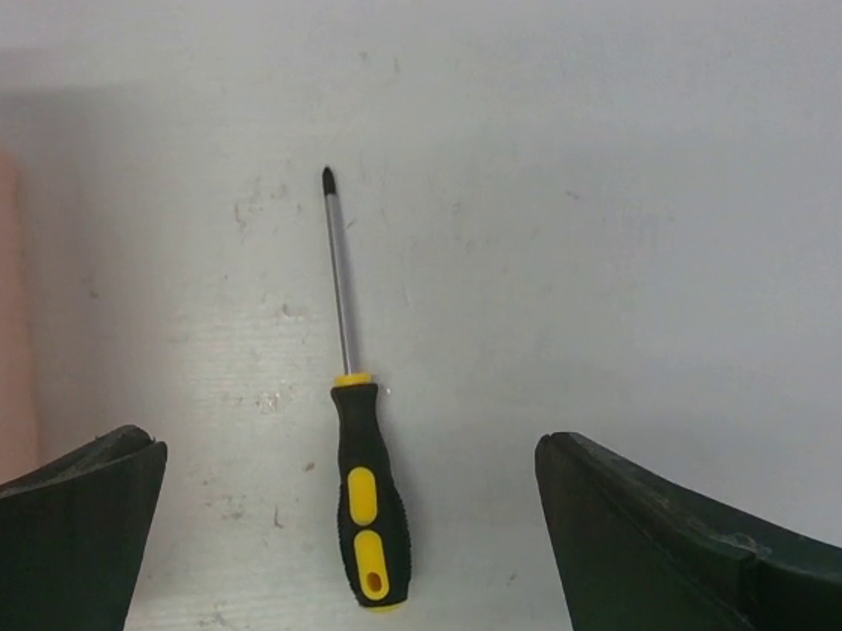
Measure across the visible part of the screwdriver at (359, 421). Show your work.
Actual size ≈ 19.9 cm
Edge pixels: (328, 167), (383, 609)
Apparent size = √((383 − 328)² + (609 − 167)²) = 445 px
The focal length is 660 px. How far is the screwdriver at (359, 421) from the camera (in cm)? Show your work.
Distance from the camera = focal length × actual size ÷ apparent size = 660 × 19.9 ÷ 445 = 29.5 cm
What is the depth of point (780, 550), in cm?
7.8
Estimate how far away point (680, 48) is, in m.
0.308
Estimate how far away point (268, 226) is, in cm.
30.9
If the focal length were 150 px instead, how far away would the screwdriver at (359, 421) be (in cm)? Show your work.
Distance from the camera = focal length × actual size ÷ apparent size = 150 × 19.9 ÷ 445 = 6.7 cm
